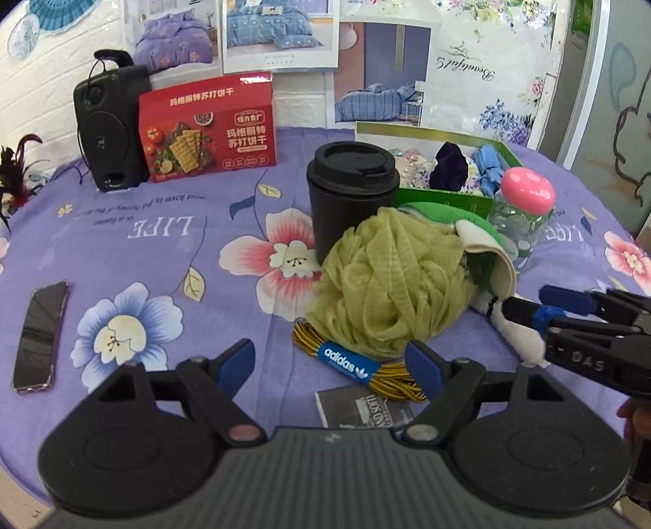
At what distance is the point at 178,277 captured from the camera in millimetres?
300

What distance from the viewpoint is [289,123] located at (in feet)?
1.805

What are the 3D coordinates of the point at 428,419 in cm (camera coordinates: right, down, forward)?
(2.2, 3.6, 6.5)

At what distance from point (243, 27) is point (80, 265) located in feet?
1.528

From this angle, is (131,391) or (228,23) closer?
(131,391)

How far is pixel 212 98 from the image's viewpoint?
388 millimetres

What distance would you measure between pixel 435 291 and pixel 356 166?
0.405 ft

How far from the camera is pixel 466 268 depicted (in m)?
0.218

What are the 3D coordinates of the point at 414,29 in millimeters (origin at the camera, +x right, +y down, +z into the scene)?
(137, -415, 389)

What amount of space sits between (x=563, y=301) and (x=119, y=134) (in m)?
0.628

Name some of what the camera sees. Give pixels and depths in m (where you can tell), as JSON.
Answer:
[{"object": "laces", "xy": [358, 368]}, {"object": "speaker", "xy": [110, 130], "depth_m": 0.361}, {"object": "loofah", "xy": [387, 281], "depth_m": 0.185}, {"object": "phone", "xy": [39, 338]}, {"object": "blue cloth", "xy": [490, 169], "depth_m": 0.436}, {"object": "black cup", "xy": [352, 195], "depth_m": 0.241}]

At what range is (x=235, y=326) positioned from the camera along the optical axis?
0.262 metres

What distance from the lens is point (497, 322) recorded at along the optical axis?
26.8 cm

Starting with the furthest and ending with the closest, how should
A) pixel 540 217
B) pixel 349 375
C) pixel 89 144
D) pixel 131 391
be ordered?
pixel 89 144, pixel 540 217, pixel 349 375, pixel 131 391

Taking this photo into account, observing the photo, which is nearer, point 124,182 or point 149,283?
point 149,283

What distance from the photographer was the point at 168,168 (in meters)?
0.441

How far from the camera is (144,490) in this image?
1.40 inches

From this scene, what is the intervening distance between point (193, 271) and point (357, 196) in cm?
19.5
